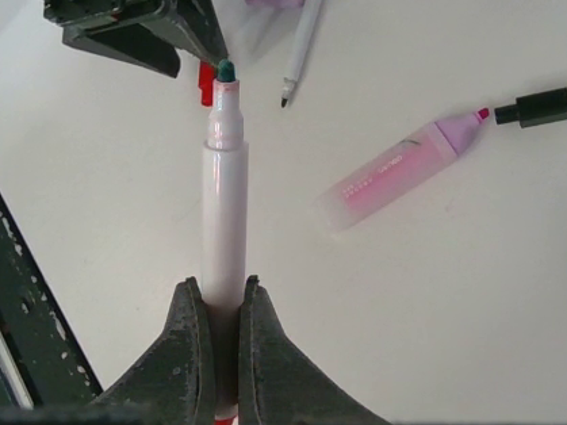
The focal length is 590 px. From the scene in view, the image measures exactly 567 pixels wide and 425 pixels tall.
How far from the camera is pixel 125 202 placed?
39.3 centimetres

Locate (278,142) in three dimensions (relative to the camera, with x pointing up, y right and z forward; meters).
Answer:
(0.042, -0.004, 0.356)

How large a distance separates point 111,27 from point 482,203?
0.213 meters

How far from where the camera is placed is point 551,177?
29.2 centimetres

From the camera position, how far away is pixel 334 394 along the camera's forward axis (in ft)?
0.272

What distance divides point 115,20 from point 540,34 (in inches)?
8.60

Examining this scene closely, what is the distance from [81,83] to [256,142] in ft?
0.542

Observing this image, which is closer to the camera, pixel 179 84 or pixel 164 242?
pixel 164 242

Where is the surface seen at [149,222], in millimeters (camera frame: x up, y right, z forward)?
(-7, -89, 380)

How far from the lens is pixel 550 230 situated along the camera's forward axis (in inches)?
11.28

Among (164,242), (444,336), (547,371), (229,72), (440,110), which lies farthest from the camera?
(164,242)

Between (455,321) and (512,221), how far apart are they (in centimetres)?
5.6

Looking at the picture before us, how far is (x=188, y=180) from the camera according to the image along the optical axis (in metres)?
0.375

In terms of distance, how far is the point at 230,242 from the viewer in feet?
0.383

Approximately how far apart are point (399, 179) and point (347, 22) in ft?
0.356

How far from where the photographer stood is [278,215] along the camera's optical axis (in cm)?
34.5

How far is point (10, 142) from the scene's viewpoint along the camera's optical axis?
45.4 cm

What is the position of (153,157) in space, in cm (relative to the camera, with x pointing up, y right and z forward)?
(3.7, -8.9, 39.1)

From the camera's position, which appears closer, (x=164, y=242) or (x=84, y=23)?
(x=84, y=23)

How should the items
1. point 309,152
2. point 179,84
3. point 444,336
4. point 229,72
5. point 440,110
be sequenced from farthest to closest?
point 179,84 > point 309,152 > point 440,110 > point 444,336 > point 229,72

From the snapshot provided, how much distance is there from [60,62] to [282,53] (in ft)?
0.636

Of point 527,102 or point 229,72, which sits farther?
point 527,102

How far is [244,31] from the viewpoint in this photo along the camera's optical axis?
386 millimetres
